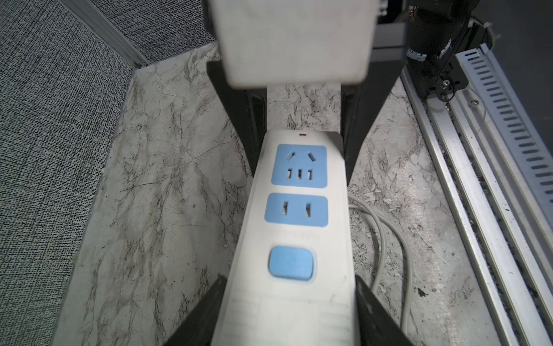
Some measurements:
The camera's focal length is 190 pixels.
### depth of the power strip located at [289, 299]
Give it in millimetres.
74 mm

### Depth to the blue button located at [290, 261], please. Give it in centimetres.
8.2 cm

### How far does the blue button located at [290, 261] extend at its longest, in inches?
0.7 in

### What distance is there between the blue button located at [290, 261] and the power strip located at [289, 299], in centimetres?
1.3 cm

